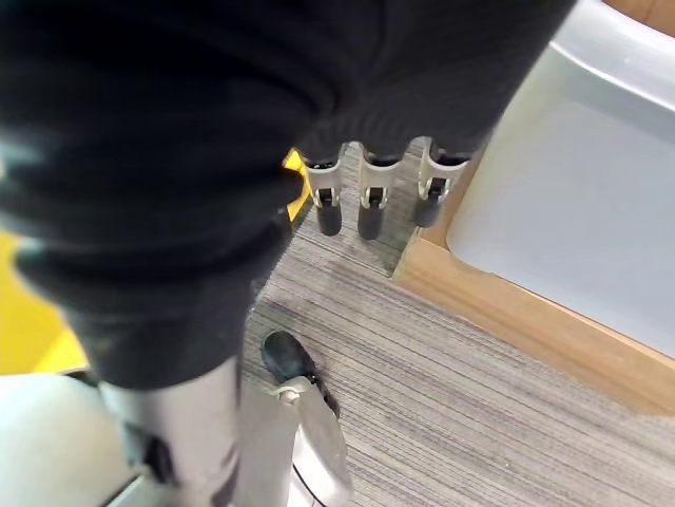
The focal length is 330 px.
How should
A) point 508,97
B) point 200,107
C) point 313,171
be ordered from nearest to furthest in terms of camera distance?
point 200,107 → point 508,97 → point 313,171

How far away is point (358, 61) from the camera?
6.7 cm

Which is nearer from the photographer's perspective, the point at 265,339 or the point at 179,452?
the point at 179,452

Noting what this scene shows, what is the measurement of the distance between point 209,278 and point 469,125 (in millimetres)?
85

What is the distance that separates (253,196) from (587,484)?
829mm

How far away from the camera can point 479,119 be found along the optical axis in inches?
3.77

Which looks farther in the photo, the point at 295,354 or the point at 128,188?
the point at 295,354

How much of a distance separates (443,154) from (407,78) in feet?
0.176

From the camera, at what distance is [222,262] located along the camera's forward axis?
71 millimetres

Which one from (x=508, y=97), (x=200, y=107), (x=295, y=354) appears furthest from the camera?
(x=295, y=354)

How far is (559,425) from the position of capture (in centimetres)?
62.5

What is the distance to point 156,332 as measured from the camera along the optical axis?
7.9cm

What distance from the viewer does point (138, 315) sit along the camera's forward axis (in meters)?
0.065

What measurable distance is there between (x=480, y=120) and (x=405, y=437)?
2.047 feet

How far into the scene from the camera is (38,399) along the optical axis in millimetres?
143

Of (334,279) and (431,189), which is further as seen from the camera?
(334,279)

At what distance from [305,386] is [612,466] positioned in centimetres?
62.8

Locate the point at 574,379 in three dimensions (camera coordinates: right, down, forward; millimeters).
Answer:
(496, 212, 651)

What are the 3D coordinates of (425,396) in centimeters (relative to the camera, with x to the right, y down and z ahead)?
(19.6, 23.7, 63.0)

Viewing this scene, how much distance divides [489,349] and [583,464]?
10.03 inches

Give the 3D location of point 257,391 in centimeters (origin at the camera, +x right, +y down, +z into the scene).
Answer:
(-5.1, 9.4, 26.1)

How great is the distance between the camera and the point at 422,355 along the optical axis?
25.77 inches

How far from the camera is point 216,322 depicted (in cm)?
8.9
